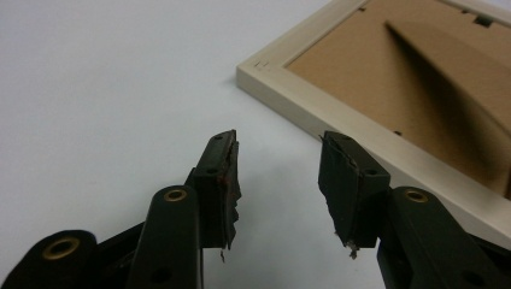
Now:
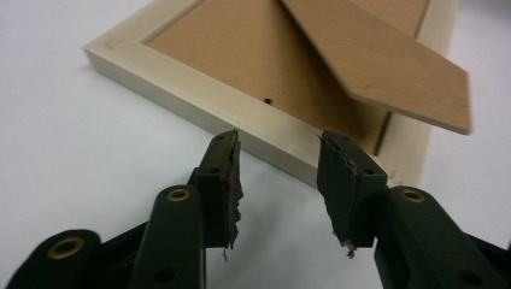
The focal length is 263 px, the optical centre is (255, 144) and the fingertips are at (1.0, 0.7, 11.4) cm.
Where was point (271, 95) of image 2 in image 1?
[400, 128]
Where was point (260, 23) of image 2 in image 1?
[382, 59]
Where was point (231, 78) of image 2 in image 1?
[363, 108]
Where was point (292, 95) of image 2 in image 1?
[418, 131]
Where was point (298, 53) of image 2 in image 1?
[419, 92]
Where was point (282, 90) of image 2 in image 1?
[409, 125]
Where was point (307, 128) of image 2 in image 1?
[440, 164]
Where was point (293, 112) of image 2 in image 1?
[422, 146]
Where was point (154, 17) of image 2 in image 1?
[291, 45]
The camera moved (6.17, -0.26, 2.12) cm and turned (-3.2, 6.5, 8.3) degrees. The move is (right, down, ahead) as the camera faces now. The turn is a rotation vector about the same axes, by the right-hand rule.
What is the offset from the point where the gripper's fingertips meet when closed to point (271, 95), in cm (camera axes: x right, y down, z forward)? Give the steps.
Match in image 1: (400, 128)
Lens distortion: small
Corrected for the turn = (400, 128) rotated by (3.2, -6.5, -8.3) degrees = (360, 97)
Disparity in x = 360 - 271 = 89 px
Pixels from centre = 360 - 255 = 105 px
Depth = (focal length · move right - pixels from centre · move ahead) / disparity = (263 · 6.17 - 105 · 2.12) / 89 = (1622.71 - 222.6) / 89 = 1400.11 / 89 = 15.7 cm
Right of the camera = (x - centre x) · depth / focal length = (271 - 255) · 15.7 / 263 = 1.0 cm
Down from the camera = (y - centre y) · depth / focal length = (95 - 144) · 15.7 / 263 = -2.9 cm
From the fingertips = (right, down, depth) - fingertips = (1.0, -2.9, 15.7) - (1.0, 0.7, 11.4) = (0.0, -3.6, 4.3) cm
Between the fingers? no
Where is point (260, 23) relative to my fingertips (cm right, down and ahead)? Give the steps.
Match in image 1: (382, 59)
Lens distortion: small
Corrected for the turn = (382, 59) rotated by (3.2, -6.5, -8.3) degrees = (335, 32)
Disparity in x = 335 - 260 = 75 px
Pixels from centre = 335 - 255 = 80 px
Depth = (focal length · move right - pixels from centre · move ahead) / disparity = (263 · 6.17 - 80 · 2.12) / 75 = (1622.71 - 169.6) / 75 = 1453.11 / 75 = 19.4 cm
Right of the camera = (x - centre x) · depth / focal length = (260 - 255) · 19.4 / 263 = 0.4 cm
Down from the camera = (y - centre y) · depth / focal length = (23 - 144) · 19.4 / 263 = -8.9 cm
From the fingertips = (right, down, depth) - fingertips = (0.4, -8.9, 19.4) - (1.0, 0.7, 11.4) = (-0.6, -9.6, 8.0) cm
Between the fingers? no
